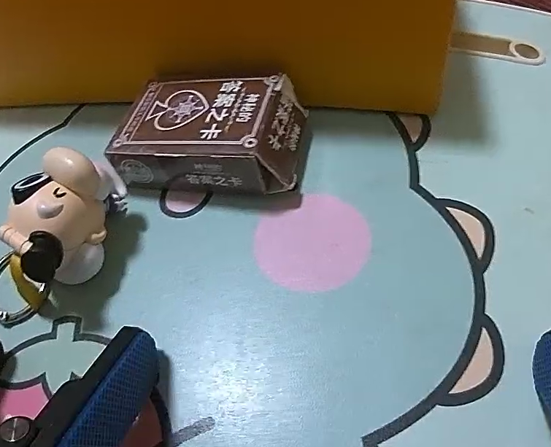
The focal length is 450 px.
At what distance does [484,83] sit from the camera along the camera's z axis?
0.538 feet

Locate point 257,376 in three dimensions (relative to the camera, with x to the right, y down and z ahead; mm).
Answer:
(-5, 39, 110)

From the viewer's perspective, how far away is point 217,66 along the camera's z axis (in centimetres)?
15.2

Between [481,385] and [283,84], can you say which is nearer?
[481,385]

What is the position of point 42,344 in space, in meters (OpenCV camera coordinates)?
(-0.073, 0.037, 0.123)

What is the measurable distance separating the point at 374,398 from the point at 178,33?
129 mm

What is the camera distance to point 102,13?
14.0 centimetres

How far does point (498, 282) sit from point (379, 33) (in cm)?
8.4

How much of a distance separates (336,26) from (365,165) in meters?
0.047

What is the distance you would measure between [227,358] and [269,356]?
0.011m

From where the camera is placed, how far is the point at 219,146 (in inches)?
5.09

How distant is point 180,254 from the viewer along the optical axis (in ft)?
0.443

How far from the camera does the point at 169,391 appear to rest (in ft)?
0.363

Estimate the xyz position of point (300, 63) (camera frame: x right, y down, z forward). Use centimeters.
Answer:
(0.7, -5.4, 14.5)

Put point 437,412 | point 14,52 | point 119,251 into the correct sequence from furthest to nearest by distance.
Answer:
1. point 14,52
2. point 119,251
3. point 437,412

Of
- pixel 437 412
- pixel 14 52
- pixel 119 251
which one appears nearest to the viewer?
pixel 437 412

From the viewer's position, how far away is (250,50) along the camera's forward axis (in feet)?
0.473

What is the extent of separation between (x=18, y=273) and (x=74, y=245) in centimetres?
2.0

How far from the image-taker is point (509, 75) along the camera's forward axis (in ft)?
0.542

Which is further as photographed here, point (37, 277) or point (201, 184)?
point (201, 184)

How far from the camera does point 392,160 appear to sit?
5.74 inches

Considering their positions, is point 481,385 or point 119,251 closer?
point 481,385

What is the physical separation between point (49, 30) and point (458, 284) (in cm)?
17.2
